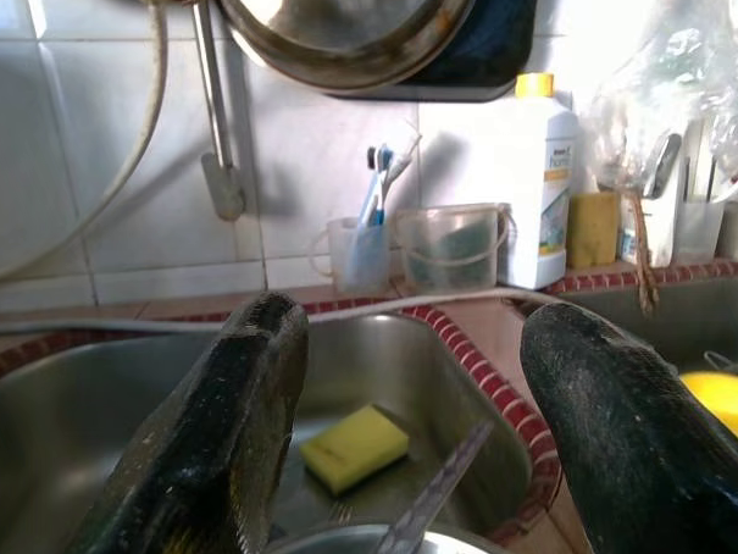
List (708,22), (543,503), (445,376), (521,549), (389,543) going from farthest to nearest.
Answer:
(708,22)
(445,376)
(543,503)
(521,549)
(389,543)

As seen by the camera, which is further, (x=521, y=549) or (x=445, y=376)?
(x=445, y=376)

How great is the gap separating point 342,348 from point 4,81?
1.421 feet

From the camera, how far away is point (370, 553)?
0.635 ft

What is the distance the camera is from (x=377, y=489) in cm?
48.2

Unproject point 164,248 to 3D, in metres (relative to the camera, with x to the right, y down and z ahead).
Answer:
(-0.234, -0.033, 0.563)

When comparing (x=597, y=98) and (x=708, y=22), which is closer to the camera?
(x=708, y=22)

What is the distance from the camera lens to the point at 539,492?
0.253 metres

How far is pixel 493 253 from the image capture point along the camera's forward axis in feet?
1.700

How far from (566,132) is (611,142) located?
0.307 feet

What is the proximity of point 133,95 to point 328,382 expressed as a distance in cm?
36.8

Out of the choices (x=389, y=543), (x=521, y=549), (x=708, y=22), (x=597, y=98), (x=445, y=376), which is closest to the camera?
(x=389, y=543)

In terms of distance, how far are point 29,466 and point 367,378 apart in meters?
0.325

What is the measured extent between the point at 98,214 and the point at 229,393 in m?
0.536

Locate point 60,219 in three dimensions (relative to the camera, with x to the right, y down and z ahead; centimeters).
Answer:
(-33.4, -6.3, 53.5)

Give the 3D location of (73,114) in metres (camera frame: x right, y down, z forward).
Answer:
(-0.306, -0.169, 0.512)

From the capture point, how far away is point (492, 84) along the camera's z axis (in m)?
0.544

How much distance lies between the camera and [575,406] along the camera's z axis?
3.10 inches

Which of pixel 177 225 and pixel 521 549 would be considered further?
pixel 177 225

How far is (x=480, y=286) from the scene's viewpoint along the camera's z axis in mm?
518

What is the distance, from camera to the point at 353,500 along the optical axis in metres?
0.472

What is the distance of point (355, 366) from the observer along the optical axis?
54.2 cm

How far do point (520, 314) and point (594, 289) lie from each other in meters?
0.148
